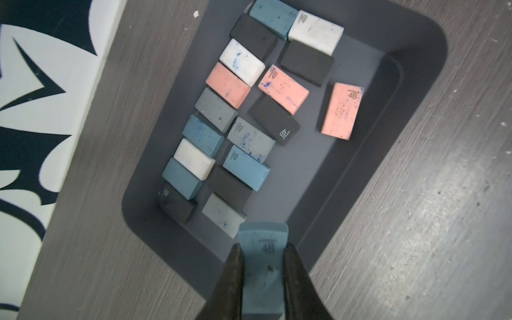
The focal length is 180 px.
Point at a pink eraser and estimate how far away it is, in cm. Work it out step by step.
Position in the image: (288, 94)
Endpoints: (264, 75), (301, 103)
Span in the image = √((301 - 264)² + (103 - 75)²) = 46 px
Actual span ≈ 4.5 cm
Depth = focal length · actual span / span in the image = 180 · 4.5 / 46 = 17.6 cm
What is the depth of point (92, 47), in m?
0.255
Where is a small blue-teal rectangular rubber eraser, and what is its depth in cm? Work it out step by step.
Position in the image: (185, 182)
Endpoints: (166, 166), (196, 192)
Span in the image = √((196 - 166)² + (192 - 166)²) = 40 px
Actual span ≈ 4.6 cm
Depth = focal length · actual span / span in the image = 180 · 4.6 / 40 = 20.7 cm
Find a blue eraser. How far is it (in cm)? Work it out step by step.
Position in the image: (205, 138)
Endpoints: (186, 123), (218, 149)
Span in the image = √((218 - 186)² + (149 - 123)²) = 41 px
Actual span ≈ 4.6 cm
Depth = focal length · actual span / span in the image = 180 · 4.6 / 41 = 20.2 cm
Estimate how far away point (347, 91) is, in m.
0.158
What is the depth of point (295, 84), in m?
0.168
